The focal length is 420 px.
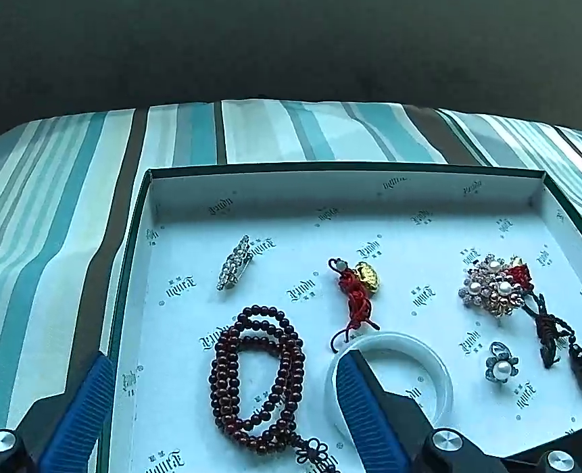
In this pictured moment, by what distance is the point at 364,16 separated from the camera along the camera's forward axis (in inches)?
25.20

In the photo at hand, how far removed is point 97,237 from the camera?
29.2 centimetres

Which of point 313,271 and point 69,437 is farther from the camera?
point 313,271

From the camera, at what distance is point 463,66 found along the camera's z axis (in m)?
0.73

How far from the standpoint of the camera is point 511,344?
0.23 m

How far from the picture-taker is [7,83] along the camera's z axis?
0.57 m

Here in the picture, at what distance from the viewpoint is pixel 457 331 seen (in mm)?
241

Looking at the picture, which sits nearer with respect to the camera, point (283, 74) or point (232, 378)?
point (232, 378)

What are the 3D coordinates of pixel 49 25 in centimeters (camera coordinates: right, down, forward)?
(-37.5, -35.4, 52.9)

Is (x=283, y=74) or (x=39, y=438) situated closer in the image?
(x=39, y=438)

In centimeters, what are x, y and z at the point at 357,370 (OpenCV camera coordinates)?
(1.8, 3.5, 10.6)

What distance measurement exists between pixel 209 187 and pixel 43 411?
0.742ft

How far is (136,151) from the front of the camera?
0.39 metres

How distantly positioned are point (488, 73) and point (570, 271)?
0.62 meters

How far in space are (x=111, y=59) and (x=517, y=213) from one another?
0.63 metres

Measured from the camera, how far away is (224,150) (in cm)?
37.8

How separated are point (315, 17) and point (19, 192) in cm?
53.4

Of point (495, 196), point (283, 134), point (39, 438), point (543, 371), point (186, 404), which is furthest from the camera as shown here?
point (283, 134)

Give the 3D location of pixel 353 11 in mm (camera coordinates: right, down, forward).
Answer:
(118, -381, 630)

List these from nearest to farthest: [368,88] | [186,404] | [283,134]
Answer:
[186,404] → [283,134] → [368,88]

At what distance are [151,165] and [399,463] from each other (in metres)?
0.35

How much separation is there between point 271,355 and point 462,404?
112mm

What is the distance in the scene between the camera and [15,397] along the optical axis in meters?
0.18
